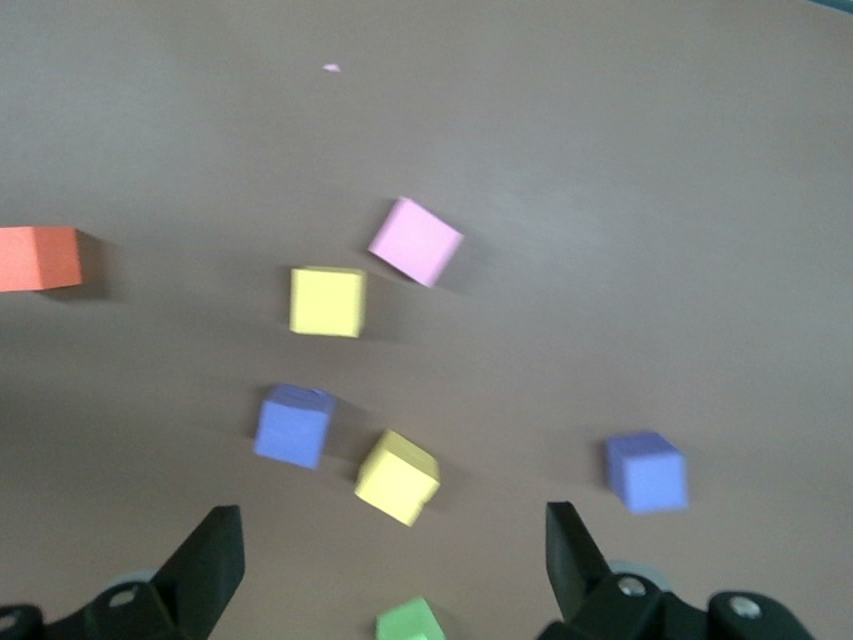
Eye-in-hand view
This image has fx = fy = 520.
How wide must the gripper open to fit around the purple block at 416,243?
68 millimetres.

Determine whether the blue-purple block at 647,470 is narrower than 200 millimetres.
Yes.

please estimate depth for the orange block at 40,256
479 millimetres.

How wide is the yellow cube at 327,296 from the gripper's point of view?
67 millimetres.

